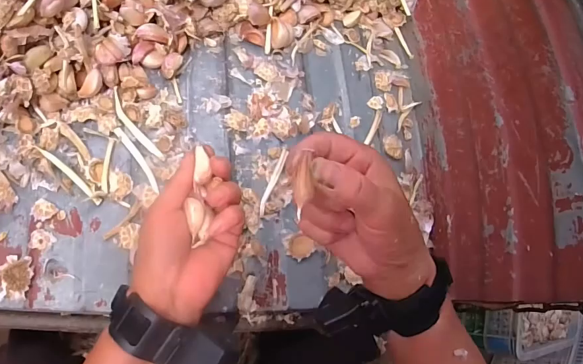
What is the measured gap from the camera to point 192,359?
0.234m

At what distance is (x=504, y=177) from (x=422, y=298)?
0.606 ft

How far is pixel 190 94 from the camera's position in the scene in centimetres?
39.4

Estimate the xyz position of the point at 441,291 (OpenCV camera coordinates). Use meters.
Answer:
(0.116, 0.076, 0.281)

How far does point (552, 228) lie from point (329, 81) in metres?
0.297

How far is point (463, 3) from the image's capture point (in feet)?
1.405

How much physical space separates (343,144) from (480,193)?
235 mm

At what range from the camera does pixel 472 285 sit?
398 mm

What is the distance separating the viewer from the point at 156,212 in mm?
266

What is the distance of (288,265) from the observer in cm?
38.8

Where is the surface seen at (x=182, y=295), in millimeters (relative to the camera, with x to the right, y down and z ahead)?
(-72, 78, 262)

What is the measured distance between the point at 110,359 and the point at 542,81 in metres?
0.441

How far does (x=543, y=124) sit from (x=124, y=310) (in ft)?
1.299

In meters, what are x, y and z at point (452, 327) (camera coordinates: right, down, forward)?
(0.131, 0.106, 0.284)

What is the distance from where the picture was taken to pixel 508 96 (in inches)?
14.90

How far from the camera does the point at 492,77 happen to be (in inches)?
15.68

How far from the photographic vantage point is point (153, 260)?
0.849 ft
